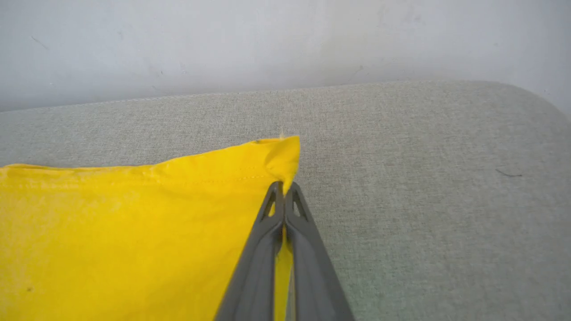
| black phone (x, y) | Black phone not found |
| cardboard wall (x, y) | No cardboard wall visible |
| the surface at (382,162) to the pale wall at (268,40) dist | 189 mm |
